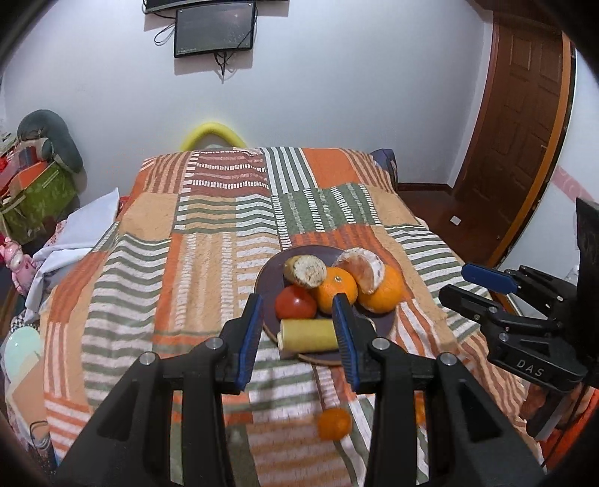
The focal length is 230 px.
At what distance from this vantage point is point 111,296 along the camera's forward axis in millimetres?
227

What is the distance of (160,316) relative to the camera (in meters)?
0.244

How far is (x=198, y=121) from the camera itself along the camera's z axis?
3.446 ft

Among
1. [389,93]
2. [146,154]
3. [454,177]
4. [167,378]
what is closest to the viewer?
[167,378]

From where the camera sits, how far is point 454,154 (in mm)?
1705

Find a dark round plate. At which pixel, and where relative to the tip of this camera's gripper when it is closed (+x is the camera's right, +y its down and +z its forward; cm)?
(270, 277), offset (-4.0, 1.4, 17.7)

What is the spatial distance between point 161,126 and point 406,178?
6.038ft

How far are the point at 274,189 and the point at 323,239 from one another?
176 millimetres

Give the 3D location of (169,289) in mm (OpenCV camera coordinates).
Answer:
(-179, 66, 275)

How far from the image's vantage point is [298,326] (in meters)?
0.222

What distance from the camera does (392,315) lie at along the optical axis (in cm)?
28.6

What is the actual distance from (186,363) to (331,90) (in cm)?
142.6

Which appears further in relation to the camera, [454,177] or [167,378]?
[454,177]

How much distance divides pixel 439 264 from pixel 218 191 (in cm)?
46.8

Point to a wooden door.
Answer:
[517, 124]

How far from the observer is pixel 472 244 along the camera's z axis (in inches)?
54.48

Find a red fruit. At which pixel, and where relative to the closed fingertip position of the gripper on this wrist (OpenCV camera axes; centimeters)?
(295, 302), offset (-0.5, 3.3, 11.7)

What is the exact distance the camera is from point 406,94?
1223 mm

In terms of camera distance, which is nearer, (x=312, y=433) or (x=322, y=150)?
(x=312, y=433)

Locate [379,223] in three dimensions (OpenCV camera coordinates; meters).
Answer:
(0.165, -0.038, 0.460)

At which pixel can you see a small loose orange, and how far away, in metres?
[333,423], 0.163 metres
